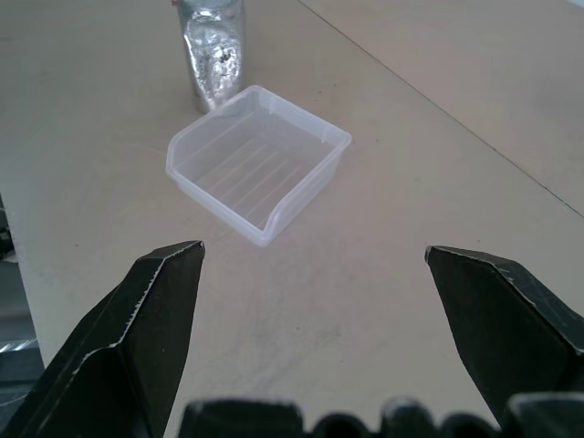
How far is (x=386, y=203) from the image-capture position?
301 mm

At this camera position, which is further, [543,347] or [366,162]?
[366,162]

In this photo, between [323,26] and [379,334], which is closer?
[379,334]

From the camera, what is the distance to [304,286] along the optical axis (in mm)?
250

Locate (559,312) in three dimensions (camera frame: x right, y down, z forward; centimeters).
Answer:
(4.9, 1.6, 6.4)

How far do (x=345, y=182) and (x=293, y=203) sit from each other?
72mm

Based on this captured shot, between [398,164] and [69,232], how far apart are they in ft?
0.903

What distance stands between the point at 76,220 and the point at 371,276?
221mm

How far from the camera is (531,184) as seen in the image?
1.072 ft

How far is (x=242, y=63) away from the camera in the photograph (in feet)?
1.055

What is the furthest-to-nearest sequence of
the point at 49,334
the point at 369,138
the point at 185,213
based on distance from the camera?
1. the point at 369,138
2. the point at 185,213
3. the point at 49,334

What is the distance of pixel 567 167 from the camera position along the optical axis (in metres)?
0.346

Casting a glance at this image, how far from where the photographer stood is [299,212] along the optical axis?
284mm

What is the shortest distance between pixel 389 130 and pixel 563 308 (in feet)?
1.036

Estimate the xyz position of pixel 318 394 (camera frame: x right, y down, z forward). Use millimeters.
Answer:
(18, 102, 210)

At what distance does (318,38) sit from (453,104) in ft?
0.611

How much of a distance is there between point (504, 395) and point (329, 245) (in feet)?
0.660

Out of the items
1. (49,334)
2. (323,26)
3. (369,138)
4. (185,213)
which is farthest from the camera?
(323,26)

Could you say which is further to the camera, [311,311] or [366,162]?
[366,162]

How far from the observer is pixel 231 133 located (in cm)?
30.5

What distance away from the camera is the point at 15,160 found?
0.289 metres

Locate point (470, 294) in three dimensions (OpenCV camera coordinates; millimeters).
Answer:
(42, 17, 82)

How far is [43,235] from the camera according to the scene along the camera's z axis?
0.253 m
